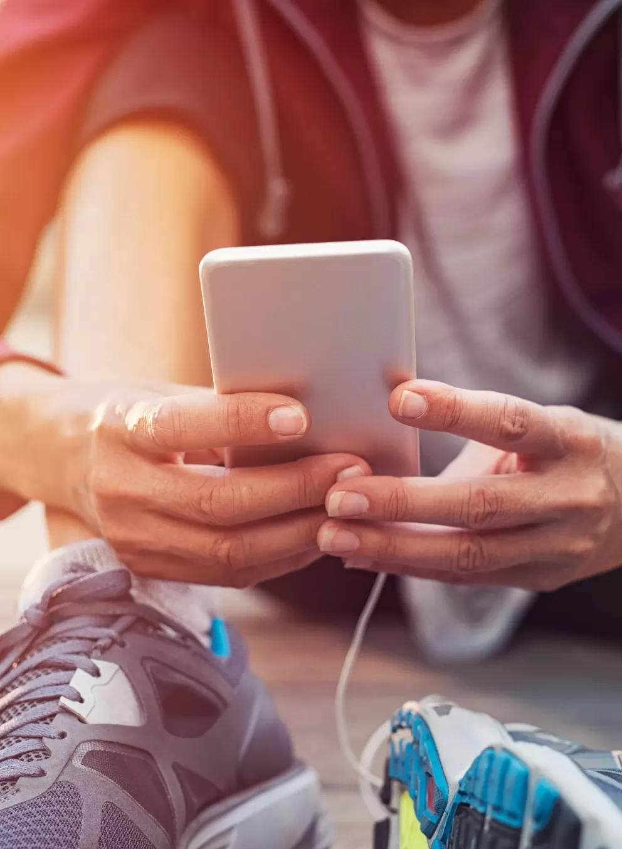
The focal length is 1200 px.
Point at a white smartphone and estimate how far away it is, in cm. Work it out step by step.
Location: (318, 342)
Endpoints: (249, 249), (413, 473)
Span in the image = sqrt((413 - 249)**2 + (473 - 249)**2) = 278 px
Actual span ~ 8.5 cm
Distance from the camera = focal length * actual span / span in the image = 1200 * 8.5 / 278 = 36.7 cm
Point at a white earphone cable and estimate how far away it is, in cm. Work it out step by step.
Location: (341, 712)
Endpoints: (374, 817), (379, 575)
Span in the image = sqrt((379 - 374)**2 + (817 - 575)**2) = 242 px
Actual span ~ 9.5 cm
Distance from the camera = focal length * actual span / span in the image = 1200 * 9.5 / 242 = 47.1 cm
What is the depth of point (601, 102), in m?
0.535
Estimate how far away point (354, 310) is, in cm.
36.3
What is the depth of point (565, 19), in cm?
52.4
